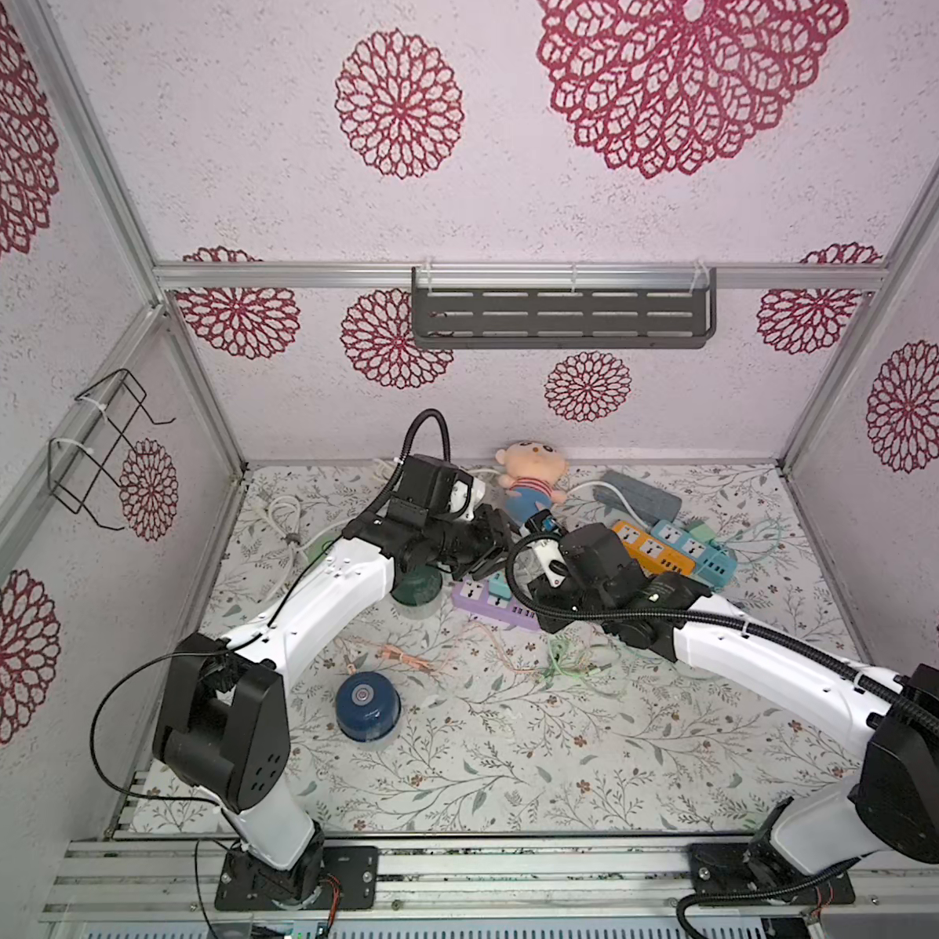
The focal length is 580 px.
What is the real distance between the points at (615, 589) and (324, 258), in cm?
70.9
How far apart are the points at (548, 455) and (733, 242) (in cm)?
46.7
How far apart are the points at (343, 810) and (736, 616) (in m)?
0.595
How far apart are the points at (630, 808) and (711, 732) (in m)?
0.175
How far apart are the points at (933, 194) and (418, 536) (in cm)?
89.4
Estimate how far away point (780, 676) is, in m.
0.499
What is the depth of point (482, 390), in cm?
115.2
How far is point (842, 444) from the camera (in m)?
1.126
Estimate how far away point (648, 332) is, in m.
0.957
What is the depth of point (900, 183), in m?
0.861
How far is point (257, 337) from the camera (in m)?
1.046
